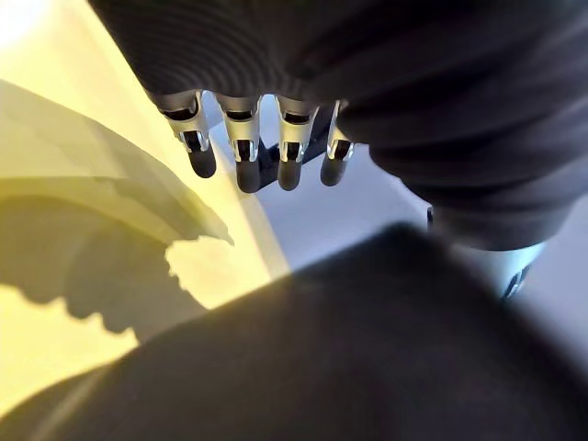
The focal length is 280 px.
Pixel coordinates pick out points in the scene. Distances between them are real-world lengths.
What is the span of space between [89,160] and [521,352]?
0.20 metres

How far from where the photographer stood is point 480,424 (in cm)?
7.0

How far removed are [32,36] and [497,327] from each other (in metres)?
0.23

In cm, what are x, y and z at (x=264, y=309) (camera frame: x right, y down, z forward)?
(-1.2, 2.6, 9.2)

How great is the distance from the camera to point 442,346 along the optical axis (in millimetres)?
81

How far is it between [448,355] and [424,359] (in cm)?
1.2

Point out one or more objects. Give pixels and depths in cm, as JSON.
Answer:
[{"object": "shelf", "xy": [54, 184], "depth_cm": 13.5}, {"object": "dark housing", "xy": [349, 350], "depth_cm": 7.5}]

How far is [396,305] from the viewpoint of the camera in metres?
0.09

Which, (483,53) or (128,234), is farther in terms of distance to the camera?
(128,234)

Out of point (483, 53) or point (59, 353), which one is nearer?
point (483, 53)

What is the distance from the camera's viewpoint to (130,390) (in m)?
0.07

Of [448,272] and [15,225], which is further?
[15,225]

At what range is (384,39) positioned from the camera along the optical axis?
4.0 cm

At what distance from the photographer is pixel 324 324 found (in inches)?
3.27

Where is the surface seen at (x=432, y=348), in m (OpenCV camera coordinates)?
(0.038, 0.034, 0.079)

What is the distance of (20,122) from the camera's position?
12.6cm

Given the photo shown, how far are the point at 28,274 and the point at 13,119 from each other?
7.0 centimetres

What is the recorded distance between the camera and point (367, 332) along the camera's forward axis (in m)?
0.08
